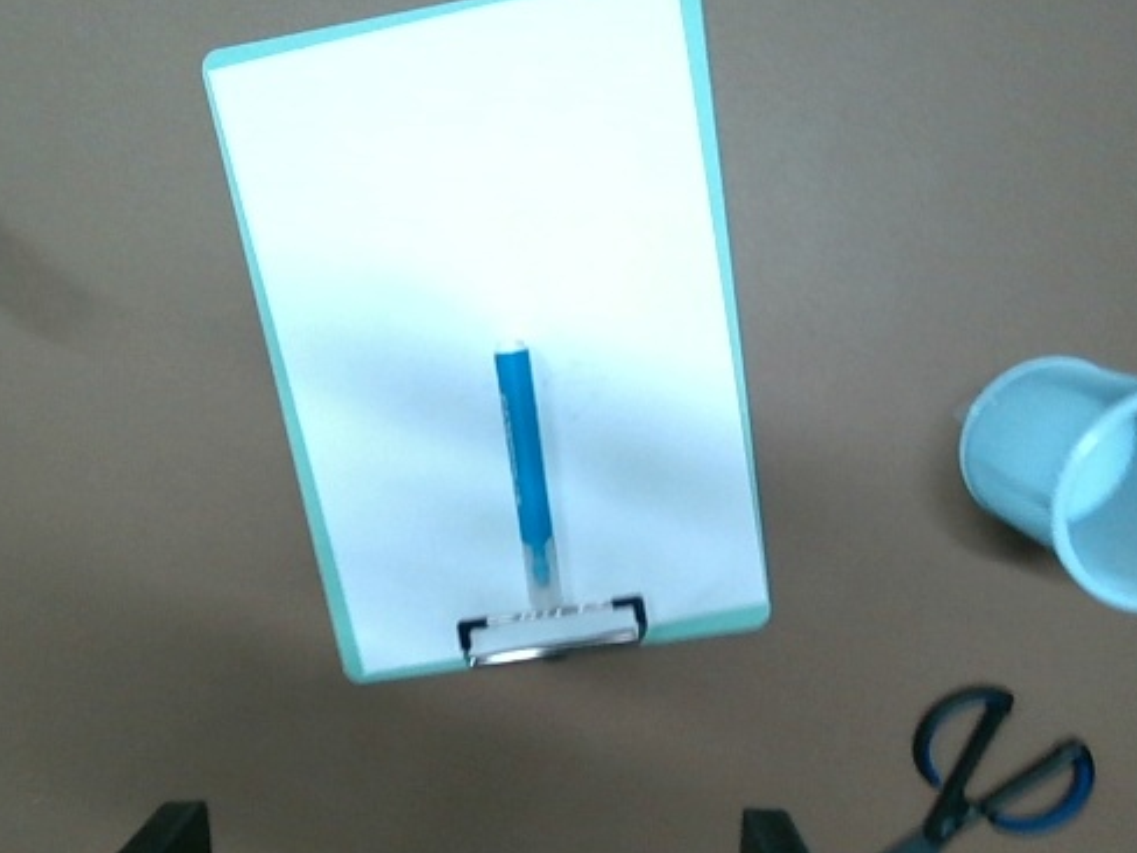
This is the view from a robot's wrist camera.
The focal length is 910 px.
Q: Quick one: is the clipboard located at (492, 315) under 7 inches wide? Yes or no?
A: No
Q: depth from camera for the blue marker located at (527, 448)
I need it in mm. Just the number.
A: 428
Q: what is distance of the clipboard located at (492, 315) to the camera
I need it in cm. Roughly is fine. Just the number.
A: 42
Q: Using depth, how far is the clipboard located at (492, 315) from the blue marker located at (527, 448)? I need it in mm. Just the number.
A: 64
